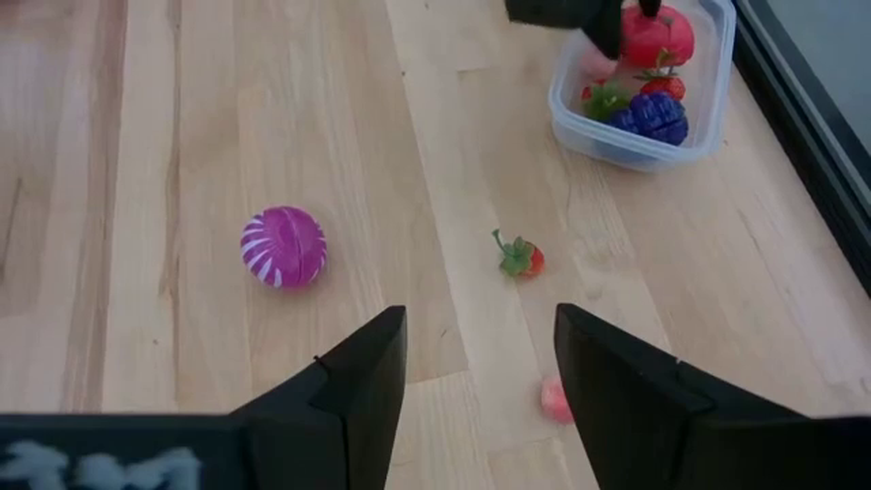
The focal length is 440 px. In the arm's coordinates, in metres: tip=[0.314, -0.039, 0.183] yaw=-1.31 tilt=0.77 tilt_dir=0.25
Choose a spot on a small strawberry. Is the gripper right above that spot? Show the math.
Small strawberry: at (519, 255)
Going straight down, the gripper lands at: (452, 394)
Error right in the picture: about 0.047 m
Error up in the picture: about 0.092 m
Picture right, in the arm's axes = (cos(yaw), sin(yaw)) = (cos(-1.31), sin(-1.31)) = (0.258, -0.966)
Picture up, in the arm's axes = (-sin(yaw), cos(yaw)) = (0.966, 0.258)
Move = error right * picture right + error up * picture up = 0.047 * (0.258, -0.966) + 0.092 * (0.966, 0.258) = (0.101, -0.022) m
Goal = tip + move = (0.314, -0.039) + (0.101, -0.022) = (0.415, -0.061) m
Distance to move = sqrt(0.101^2 + (-0.022)^2) = 0.103 m
Lined up (within 0.02 m)? 0.103 >= 0.02, so no
